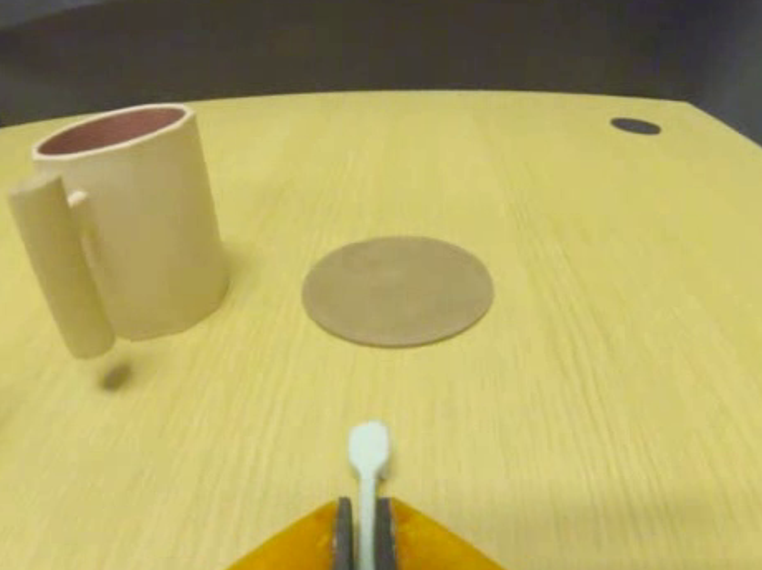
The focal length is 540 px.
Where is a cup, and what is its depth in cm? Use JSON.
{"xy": [128, 220], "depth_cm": 20.0}
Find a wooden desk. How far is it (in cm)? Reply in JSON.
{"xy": [714, 356], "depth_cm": 20.4}
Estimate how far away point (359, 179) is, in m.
0.400
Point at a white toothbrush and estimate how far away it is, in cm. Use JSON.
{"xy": [364, 461], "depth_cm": 16.4}
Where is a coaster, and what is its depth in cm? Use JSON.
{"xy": [397, 288], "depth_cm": 26.6}
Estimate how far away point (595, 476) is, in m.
0.159
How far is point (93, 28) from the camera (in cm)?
61.2
